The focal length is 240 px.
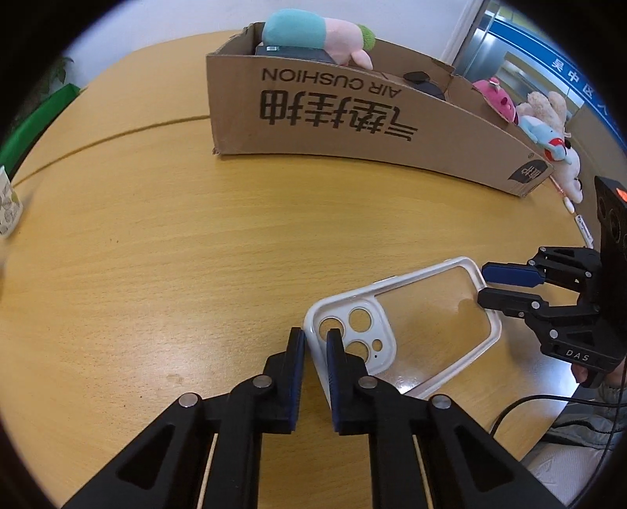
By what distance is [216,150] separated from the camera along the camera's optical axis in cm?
16.3

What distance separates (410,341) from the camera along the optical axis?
0.136 meters

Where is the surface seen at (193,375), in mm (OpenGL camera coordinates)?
(-64, -54, -105)

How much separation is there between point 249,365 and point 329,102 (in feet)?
0.543

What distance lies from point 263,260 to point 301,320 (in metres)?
0.042

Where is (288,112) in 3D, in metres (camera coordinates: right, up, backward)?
(-0.019, 0.105, -0.135)

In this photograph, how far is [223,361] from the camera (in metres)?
0.111

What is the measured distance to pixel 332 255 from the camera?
0.149 meters

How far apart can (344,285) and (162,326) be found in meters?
0.108

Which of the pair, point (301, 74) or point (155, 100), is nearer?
point (301, 74)

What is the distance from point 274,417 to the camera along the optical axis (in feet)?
0.212

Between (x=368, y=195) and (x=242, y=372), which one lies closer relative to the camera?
(x=242, y=372)

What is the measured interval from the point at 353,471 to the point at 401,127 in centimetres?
23.4

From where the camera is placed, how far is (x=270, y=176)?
168 millimetres

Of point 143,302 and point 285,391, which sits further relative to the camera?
point 143,302

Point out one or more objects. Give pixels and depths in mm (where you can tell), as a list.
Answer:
- clear case [427, 317]
- worktop [165, 251]: 129 mm
- box [353, 118]: 145 mm

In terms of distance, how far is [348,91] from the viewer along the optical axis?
12.3cm

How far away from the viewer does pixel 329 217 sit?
16.2cm
